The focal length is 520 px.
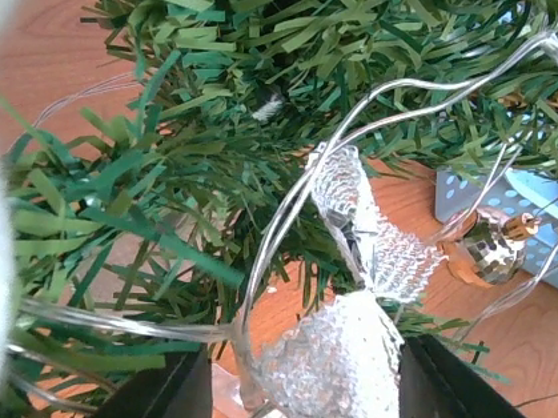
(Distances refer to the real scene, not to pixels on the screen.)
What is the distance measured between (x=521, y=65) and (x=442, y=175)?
1.032 feet

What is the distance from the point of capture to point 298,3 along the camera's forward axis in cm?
8.9

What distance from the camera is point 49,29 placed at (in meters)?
0.34

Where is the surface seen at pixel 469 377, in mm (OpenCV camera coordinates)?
(27, 24, 75)

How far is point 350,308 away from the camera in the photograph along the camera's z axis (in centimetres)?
10.1

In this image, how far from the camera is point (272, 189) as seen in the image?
127 mm

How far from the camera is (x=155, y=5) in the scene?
8.1cm

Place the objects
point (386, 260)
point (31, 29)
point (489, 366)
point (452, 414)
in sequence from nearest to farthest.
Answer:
point (452, 414), point (386, 260), point (31, 29), point (489, 366)

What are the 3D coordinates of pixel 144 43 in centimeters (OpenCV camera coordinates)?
(-2.3, -2.8, 8.8)

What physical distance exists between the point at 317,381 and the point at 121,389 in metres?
0.04

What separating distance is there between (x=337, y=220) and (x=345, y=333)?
3.5 centimetres

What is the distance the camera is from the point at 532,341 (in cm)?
42.6

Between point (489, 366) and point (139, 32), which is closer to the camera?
point (139, 32)

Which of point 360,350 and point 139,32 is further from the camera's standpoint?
point 360,350

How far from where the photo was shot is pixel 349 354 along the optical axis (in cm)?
10.0

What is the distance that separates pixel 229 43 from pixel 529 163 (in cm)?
12.5

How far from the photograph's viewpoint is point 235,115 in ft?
0.39

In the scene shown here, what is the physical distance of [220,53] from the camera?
0.342 ft

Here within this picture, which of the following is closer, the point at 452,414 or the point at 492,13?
the point at 452,414

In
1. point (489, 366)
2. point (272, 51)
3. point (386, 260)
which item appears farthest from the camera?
point (489, 366)

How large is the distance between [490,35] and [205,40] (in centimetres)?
7.0

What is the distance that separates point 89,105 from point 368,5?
27.3 cm

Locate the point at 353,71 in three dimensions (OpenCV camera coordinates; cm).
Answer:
(1.6, -3.0, 11.2)
